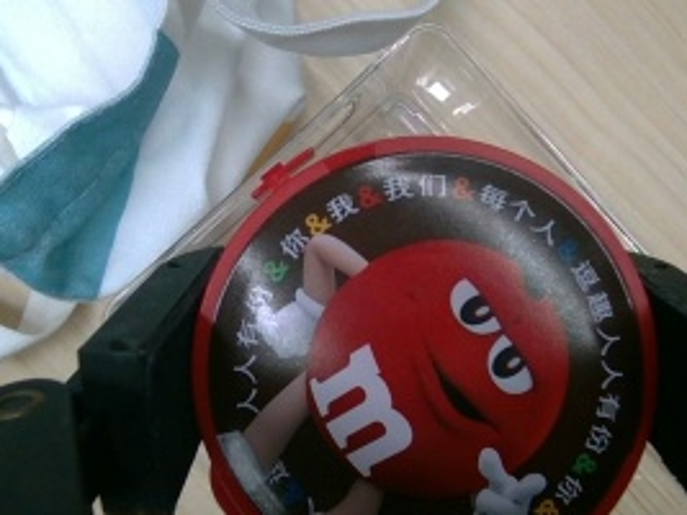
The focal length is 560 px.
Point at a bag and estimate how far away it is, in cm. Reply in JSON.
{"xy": [60, 91], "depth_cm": 25.6}
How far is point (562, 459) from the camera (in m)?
0.075
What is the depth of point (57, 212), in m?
0.175
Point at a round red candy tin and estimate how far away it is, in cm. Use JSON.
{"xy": [425, 336], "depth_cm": 7.5}
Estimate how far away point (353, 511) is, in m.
0.075
